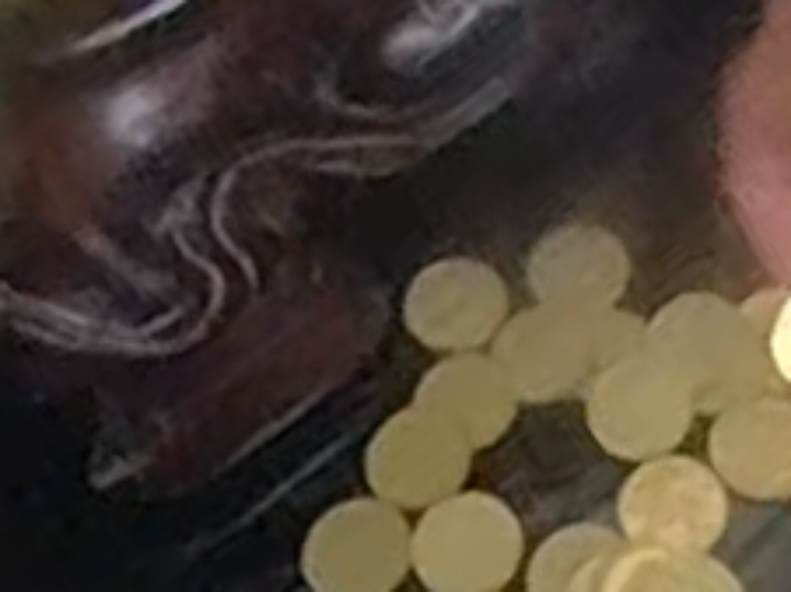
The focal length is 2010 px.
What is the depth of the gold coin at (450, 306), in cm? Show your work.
Opposite edges: (402, 306), (510, 306)
True size ≈ 2.1 cm
Apparent size = 510 − 402 = 108 px
Distance = focal length × true size ÷ apparent size = 2010 × 2.1 ÷ 108 = 39.1 cm
